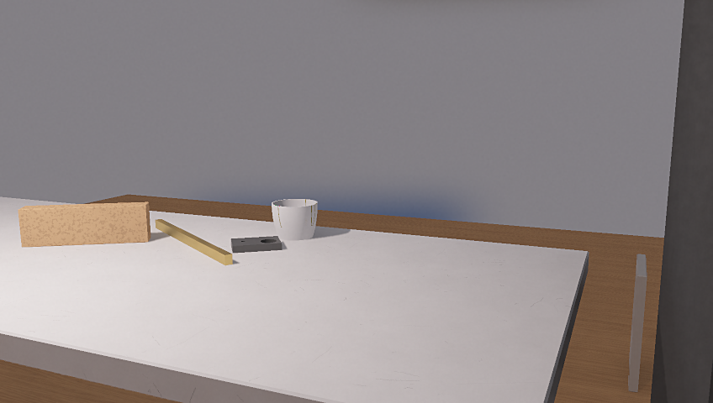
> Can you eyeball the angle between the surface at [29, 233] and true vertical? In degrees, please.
0°.
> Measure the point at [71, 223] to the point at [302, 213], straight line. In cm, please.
31.9 centimeters.
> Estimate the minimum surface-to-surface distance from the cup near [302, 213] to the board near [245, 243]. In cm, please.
1.4 centimeters.
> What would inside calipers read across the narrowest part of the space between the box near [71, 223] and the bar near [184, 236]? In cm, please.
2.7 centimeters.
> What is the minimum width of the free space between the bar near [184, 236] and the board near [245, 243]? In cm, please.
2.3 centimeters.
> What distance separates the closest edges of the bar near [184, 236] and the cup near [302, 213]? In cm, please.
10.8 centimeters.
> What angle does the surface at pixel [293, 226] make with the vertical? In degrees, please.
10°.
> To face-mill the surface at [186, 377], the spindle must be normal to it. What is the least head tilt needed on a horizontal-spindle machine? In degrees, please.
1°.
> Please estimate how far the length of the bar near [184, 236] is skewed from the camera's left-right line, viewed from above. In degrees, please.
55°.
